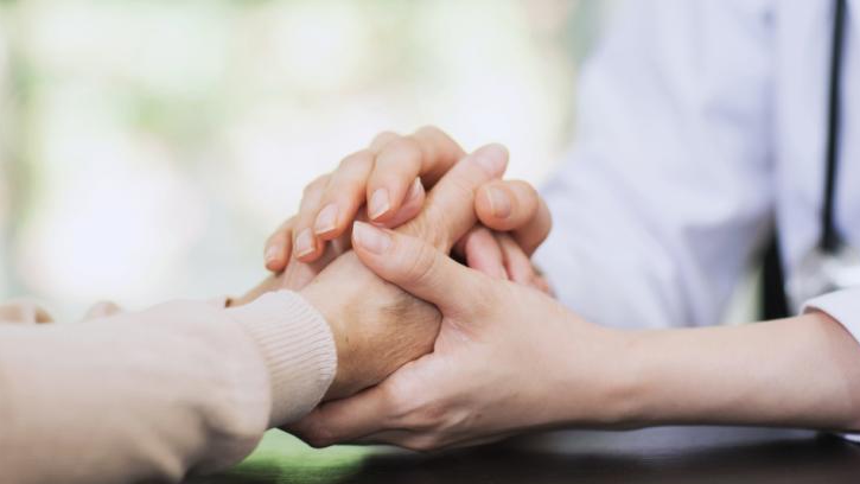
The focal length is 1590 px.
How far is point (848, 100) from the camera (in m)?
1.414
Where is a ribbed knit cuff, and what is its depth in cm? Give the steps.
Pixel: (291, 351)
Edges: (274, 292), (307, 412)
Span in pixels = √((307 − 274)² + (412 − 292)²) = 124 px
True span ≈ 7.4 cm
Depth = focal length × true span ÷ span in pixels = 1590 × 7.4 ÷ 124 = 94.9 cm
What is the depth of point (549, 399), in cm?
101.7
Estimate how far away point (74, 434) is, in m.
0.791
